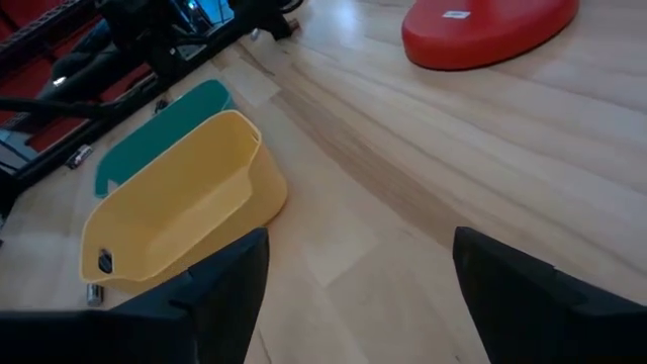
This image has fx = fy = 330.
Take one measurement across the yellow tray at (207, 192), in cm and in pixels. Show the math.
Actual size ≈ 15.5 cm
Edges: (80, 261), (269, 152)
Size in pixels = sqrt((269 - 80)^2 + (261 - 152)^2) = 218 px
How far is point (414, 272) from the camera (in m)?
0.185
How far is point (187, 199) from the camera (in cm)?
30.2
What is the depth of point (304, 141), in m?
0.315
